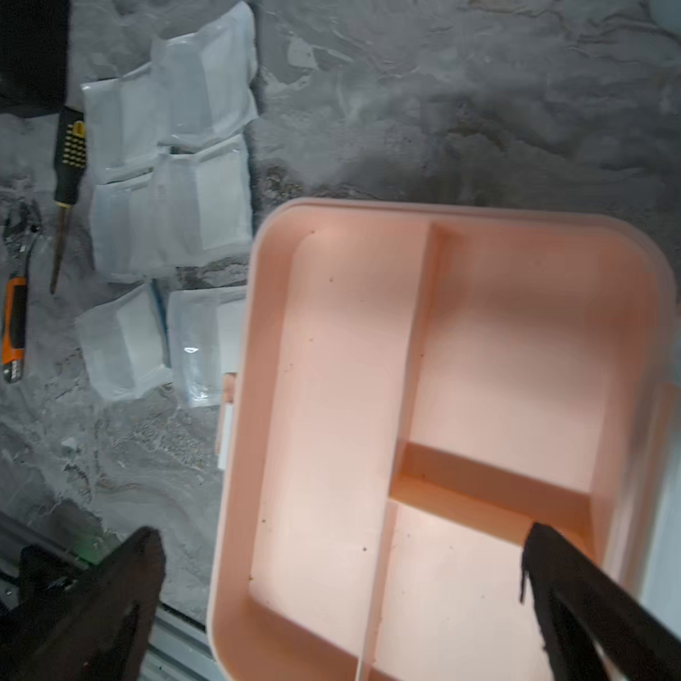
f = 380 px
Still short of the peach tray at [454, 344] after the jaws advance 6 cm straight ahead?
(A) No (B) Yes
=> B
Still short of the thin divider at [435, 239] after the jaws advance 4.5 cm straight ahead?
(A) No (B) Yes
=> B
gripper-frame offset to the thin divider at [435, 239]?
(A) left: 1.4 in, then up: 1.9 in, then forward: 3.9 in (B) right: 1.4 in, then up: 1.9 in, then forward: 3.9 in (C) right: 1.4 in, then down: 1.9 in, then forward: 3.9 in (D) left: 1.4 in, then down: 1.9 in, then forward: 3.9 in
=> B
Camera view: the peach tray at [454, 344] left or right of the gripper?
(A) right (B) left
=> A
